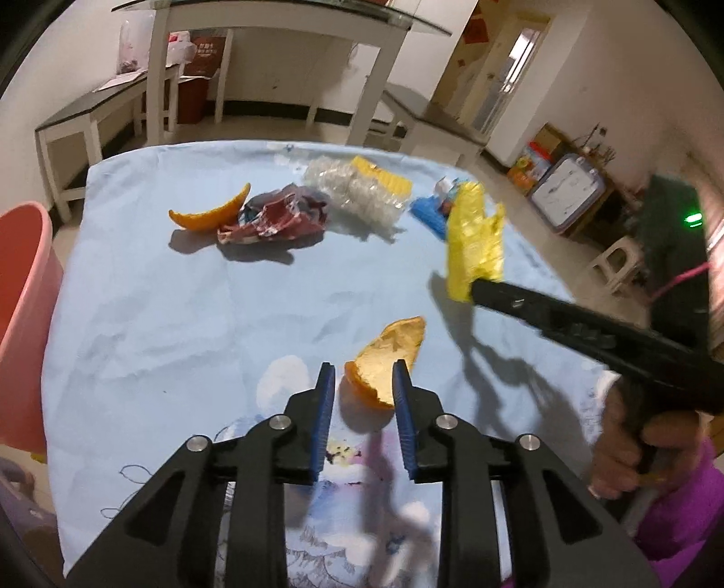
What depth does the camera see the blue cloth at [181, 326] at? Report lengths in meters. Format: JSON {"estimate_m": 0.143}
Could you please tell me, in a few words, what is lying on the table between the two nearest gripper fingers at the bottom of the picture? A piece of orange peel
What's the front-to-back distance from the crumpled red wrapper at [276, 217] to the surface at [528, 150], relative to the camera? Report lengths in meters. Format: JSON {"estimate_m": 1.843}
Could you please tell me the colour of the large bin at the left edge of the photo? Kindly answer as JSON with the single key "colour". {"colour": "pink"}
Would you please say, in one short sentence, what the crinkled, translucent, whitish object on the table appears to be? It appears to be a crumpled piece of clear plastic.
